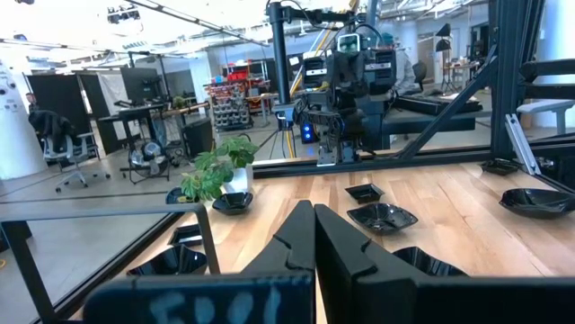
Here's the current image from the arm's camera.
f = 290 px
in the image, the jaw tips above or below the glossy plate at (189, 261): above
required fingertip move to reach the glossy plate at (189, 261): 143 millimeters to the left, 194 millimeters down, 217 millimeters forward
